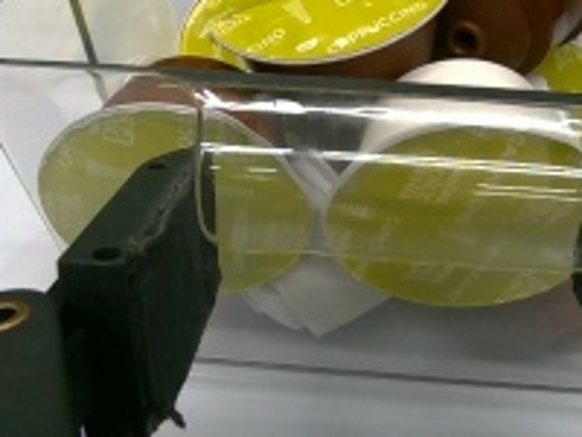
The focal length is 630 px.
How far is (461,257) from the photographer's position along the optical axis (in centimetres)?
8.6

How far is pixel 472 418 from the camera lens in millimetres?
167

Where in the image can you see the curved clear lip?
[411, 120]

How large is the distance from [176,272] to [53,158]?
1.24 inches

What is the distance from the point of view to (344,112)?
8.5 centimetres

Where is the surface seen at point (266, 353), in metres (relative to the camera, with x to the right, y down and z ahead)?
(-0.006, 0.036, 0.172)

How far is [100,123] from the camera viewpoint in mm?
94

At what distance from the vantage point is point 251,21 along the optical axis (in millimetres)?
121

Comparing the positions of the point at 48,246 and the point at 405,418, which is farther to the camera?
the point at 48,246

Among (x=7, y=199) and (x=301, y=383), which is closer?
(x=301, y=383)

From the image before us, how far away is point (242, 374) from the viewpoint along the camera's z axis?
0.586ft

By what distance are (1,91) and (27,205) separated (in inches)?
5.32

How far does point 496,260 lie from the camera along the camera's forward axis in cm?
8.6

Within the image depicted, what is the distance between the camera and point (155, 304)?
0.076 metres

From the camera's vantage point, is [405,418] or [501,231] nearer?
[501,231]

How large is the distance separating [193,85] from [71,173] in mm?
26

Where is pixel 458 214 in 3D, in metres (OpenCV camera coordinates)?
(0.023, -0.001, 0.084)
